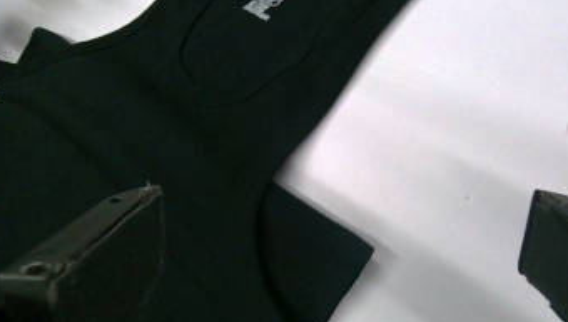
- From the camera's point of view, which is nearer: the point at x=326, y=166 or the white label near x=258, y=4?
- That's the point at x=326, y=166.
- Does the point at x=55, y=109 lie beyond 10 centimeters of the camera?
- yes
